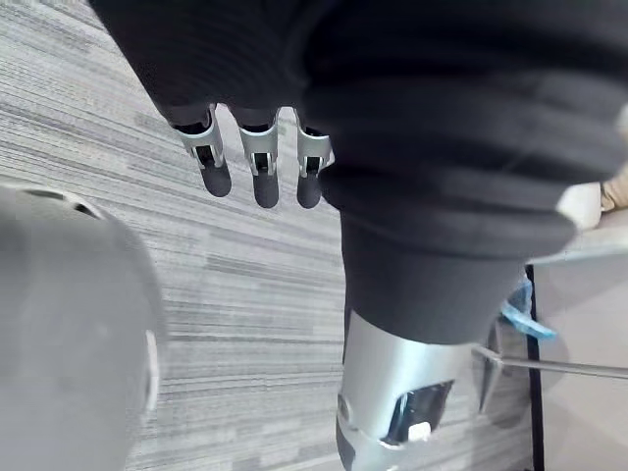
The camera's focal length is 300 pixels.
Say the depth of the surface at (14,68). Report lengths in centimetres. 47.5 cm
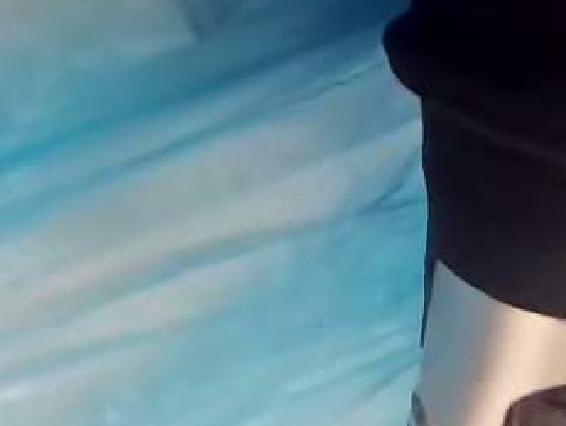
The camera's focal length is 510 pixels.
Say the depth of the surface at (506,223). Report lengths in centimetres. 10.2 cm
